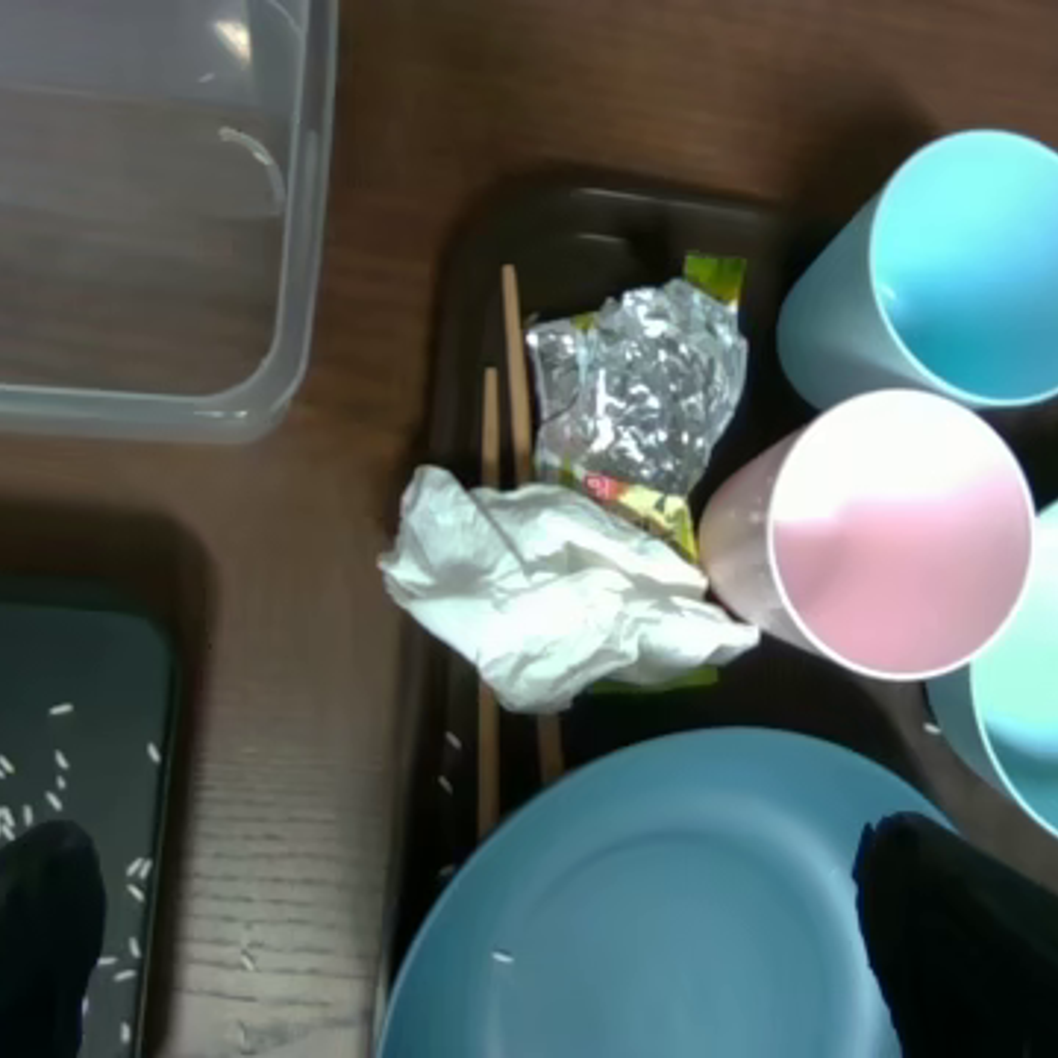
Q: What's the actual width across the crumpled white napkin? Report lengths in centimeters. Number only.
A: 6.5
Q: How far does the black tray lie from the point of view of this shot? Report lengths in centimeters. Number only.
A: 30.3
Q: Can you estimate how far the black tray near (110,677) is from the crumpled white napkin near (548,589)? Report lengths in centimeters. Number only.
A: 14.2
Q: So how long's the crumpled white napkin? Report lengths in centimeters. Number only.
A: 10.0
Q: What's the depth to the pink cup? Report lengths in centimeters. Number only.
A: 29.5
